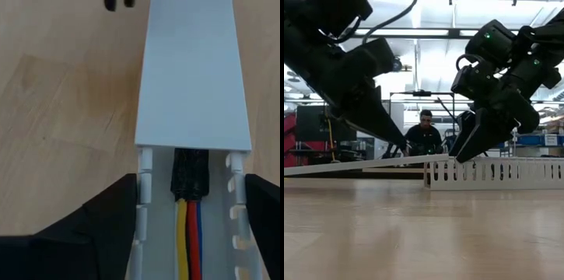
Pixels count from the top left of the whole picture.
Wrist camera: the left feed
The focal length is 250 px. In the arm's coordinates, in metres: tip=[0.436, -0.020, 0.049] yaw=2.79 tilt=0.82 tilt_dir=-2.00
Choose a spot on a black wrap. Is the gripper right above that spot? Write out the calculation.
Black wrap: pixel (191, 178)
Where the gripper would land: (183, 194)
Gap right in the image ≈ 0.004 m
Gap up in the image ≈ 0.007 m
Image right, in the arm's axes = (cos(yaw), sin(yaw)) = (cos(2.79), sin(2.79)) = (-0.939, 0.344)
Image up, in the arm's axes = (-sin(yaw), cos(yaw)) = (-0.344, -0.939)
Move = gap right · image right + gap up · image up = 0.004 · (-0.939, 0.344) + 0.007 · (-0.344, -0.939) = (-0.006, -0.005) m
Goal = tip + move = (0.436, -0.020) + (-0.006, -0.005) = (0.430, -0.025) m
Length of the move = √((-0.006)² + (-0.005)²) = 0.008 m
Lined up (within 0.02 m)? 0.008 < 0.02, so yes
